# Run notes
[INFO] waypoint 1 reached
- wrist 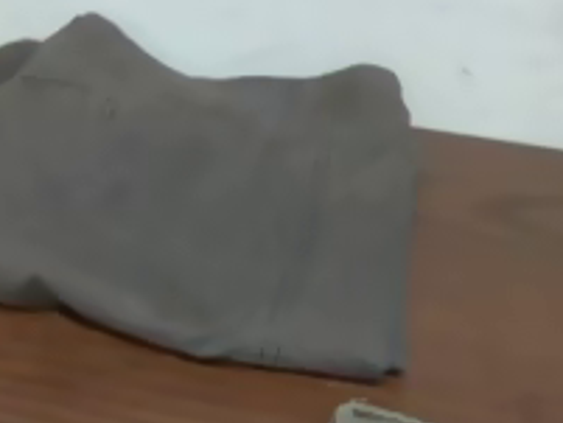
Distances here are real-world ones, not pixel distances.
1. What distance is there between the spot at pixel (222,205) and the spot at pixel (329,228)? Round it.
5 cm.
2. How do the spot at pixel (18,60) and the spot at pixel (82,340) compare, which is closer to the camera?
The spot at pixel (82,340).
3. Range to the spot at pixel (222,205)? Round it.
44 cm.
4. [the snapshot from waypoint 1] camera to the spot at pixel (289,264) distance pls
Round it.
41 cm.
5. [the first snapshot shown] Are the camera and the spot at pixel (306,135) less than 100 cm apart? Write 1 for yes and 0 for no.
1
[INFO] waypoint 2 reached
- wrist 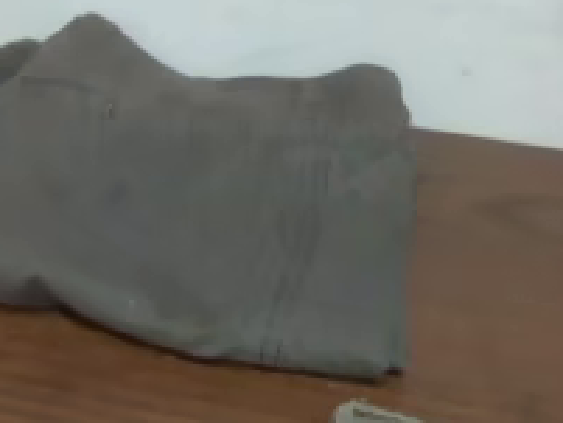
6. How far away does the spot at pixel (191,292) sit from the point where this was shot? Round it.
39 cm.
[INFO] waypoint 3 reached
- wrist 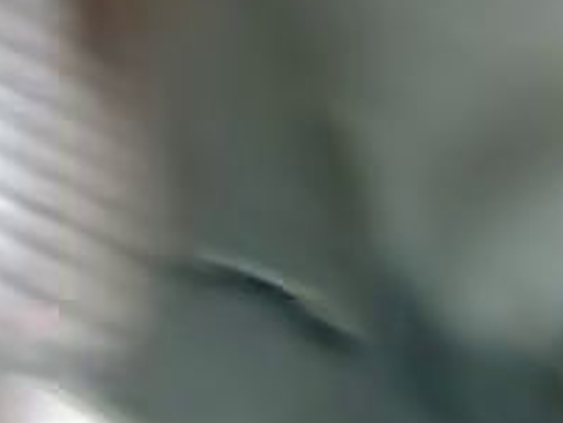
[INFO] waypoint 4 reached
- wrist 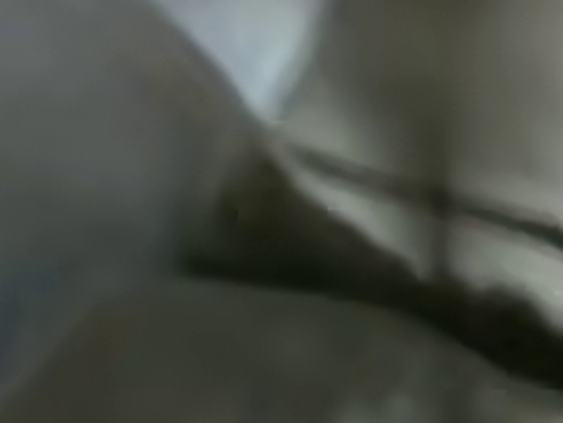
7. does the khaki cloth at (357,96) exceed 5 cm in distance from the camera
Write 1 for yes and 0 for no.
1
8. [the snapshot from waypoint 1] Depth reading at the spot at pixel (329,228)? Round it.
43 cm.
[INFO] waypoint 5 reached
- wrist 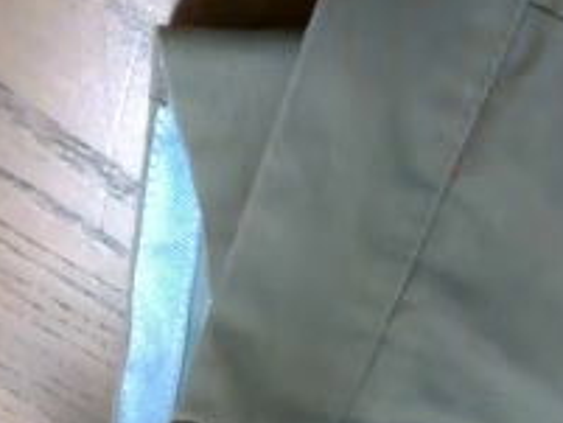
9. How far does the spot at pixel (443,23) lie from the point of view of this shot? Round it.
18 cm.
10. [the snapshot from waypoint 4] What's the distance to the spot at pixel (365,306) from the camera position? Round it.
12 cm.
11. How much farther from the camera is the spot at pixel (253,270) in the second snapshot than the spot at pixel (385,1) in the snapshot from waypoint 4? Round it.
31 cm.
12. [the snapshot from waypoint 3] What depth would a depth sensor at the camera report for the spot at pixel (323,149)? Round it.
18 cm.
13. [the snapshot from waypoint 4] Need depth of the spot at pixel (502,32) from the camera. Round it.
11 cm.
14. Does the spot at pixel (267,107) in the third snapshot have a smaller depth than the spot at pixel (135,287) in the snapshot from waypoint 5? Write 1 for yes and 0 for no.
1
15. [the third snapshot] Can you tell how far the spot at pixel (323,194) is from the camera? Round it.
19 cm.
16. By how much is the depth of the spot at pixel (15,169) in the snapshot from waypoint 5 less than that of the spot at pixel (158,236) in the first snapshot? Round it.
21 cm.
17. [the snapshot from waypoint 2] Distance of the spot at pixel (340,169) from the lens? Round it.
47 cm.
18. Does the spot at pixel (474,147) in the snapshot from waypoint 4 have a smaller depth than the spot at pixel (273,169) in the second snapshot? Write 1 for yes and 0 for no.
1
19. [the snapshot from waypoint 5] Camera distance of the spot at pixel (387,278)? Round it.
21 cm.
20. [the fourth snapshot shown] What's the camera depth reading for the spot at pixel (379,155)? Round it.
11 cm.
